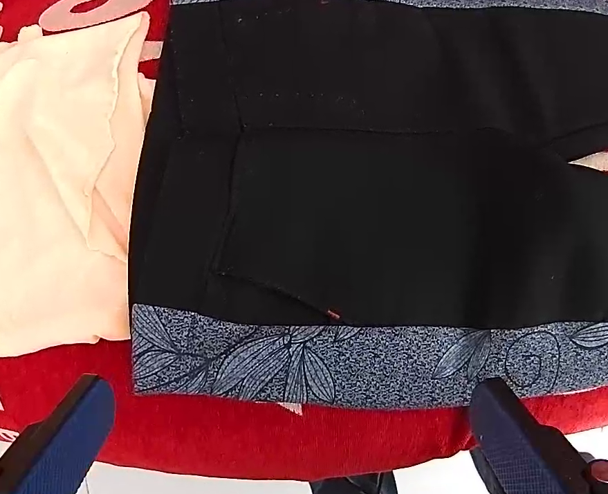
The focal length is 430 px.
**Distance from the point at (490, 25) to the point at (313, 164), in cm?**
21.3

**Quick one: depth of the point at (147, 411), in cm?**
27.0

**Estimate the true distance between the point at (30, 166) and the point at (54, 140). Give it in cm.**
2.8

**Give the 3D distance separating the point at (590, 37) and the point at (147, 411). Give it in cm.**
48.6

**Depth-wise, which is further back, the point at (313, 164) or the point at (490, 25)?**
point at (490, 25)

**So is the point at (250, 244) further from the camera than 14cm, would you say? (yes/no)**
Yes.

